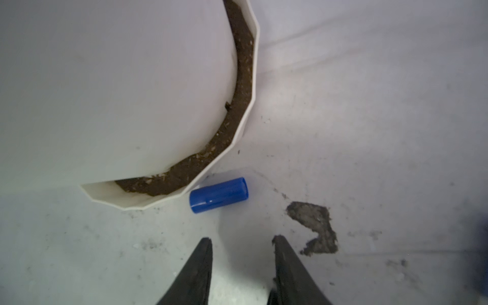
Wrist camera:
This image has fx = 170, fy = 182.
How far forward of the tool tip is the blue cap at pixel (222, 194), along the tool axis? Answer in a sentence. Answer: Depth-wise, along the approach, the blue cap at pixel (222, 194) lies in front of the fingers by 1.6cm.
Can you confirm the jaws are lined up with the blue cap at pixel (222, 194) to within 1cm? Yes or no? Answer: No
